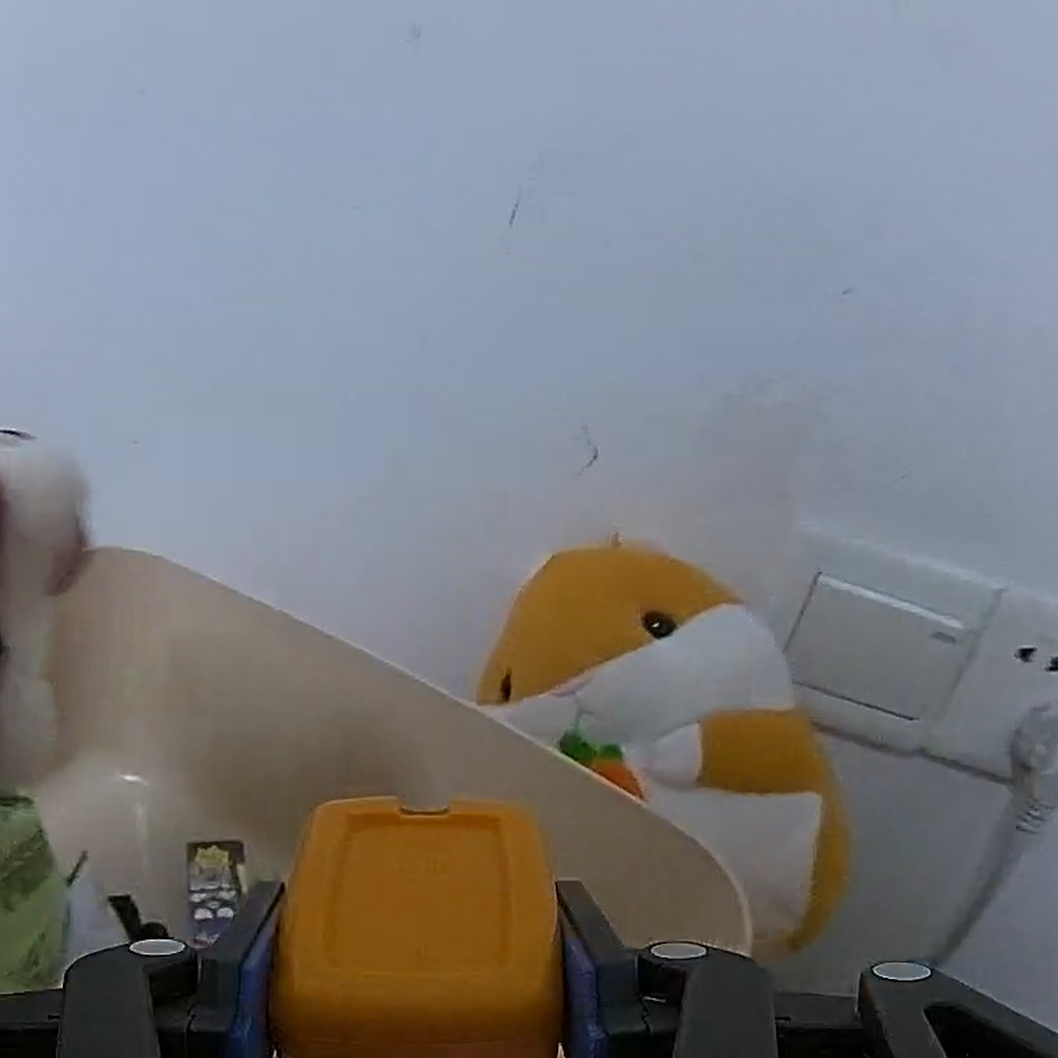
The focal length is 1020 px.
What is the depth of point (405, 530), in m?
0.38
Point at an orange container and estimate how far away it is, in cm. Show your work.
Position in the image: (415, 1004)
Edge pixels: (273, 992), (561, 996)
Apparent span = √((561 − 273)² + (996 − 992)²) = 288 px
Physical span ≈ 3.1 cm
Distance from the camera = focal length × physical span / apparent span = 1020 × 3.1 / 288 = 11.0 cm
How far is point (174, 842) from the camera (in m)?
0.37
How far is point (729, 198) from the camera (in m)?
0.29
